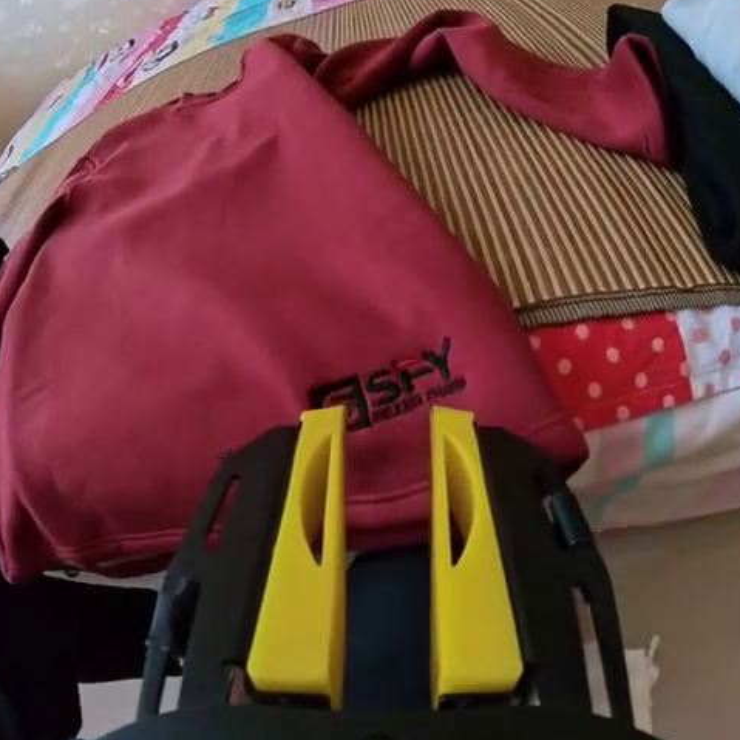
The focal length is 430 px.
Q: From the camera, how far is the spot at 464,223?
A: Roughly 36.8cm
Q: From the camera, how far is the spot at 99,530?
A: Roughly 35.3cm
Q: In this picture, how far from the camera is the spot at 564,280?
A: Roughly 31.0cm
Q: Please determine how far apart the spot at 110,468 and the spot at 62,527 are.
A: Roughly 10.2cm
Q: I'm checking: the spot at 110,468 further than 20cm from the camera?
A: Yes
Q: Could you estimate how far the spot at 281,241 is from the camera?
A: Roughly 38.6cm
Q: What's the distance from my viewpoint to the spot at 275,312?
A: Roughly 34.6cm
Q: In the actual world, the spot at 99,530 is how far from the spot at 464,223?
A: Roughly 44.2cm
